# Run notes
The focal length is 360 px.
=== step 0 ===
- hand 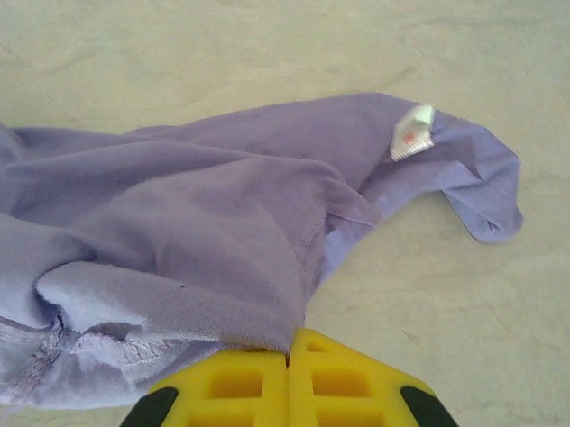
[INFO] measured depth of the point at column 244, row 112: 27.6 centimeters
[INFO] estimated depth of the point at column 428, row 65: 32.3 centimeters
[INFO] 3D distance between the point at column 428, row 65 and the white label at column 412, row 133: 10.9 centimeters
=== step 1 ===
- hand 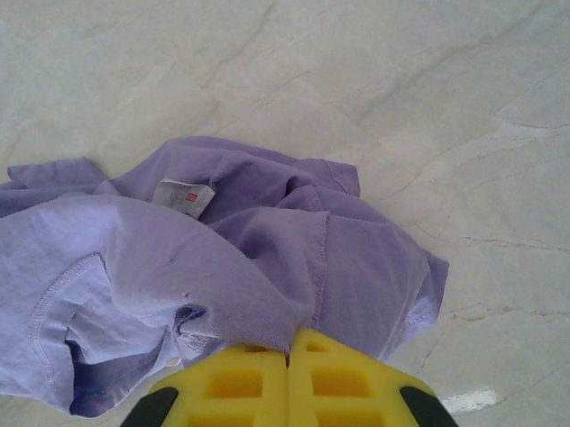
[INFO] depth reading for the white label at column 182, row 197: 24.4 centimeters
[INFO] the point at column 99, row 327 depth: 24.5 centimeters
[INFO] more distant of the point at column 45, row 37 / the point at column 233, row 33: the point at column 45, row 37
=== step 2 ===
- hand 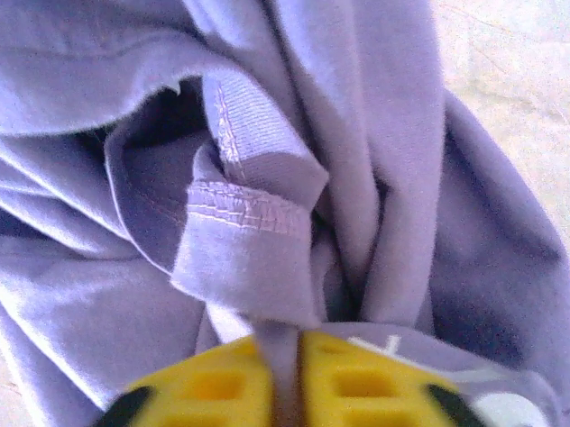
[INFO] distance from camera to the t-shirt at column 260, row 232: 7.2 centimeters
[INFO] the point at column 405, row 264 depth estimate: 10.1 centimeters
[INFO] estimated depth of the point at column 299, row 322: 7.4 centimeters
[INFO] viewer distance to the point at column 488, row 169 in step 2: 12.0 centimeters
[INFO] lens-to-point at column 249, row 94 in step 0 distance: 29.8 centimeters
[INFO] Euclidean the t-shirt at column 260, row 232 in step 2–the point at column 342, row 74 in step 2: 4.0 centimeters
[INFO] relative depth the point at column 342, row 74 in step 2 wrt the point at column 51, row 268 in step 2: -3.9 centimeters
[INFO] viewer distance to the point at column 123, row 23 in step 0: 30.8 centimeters
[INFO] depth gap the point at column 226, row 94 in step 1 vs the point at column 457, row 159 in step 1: 4.6 centimeters
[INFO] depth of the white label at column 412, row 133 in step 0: 25.7 centimeters
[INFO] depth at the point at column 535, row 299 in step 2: 11.8 centimeters
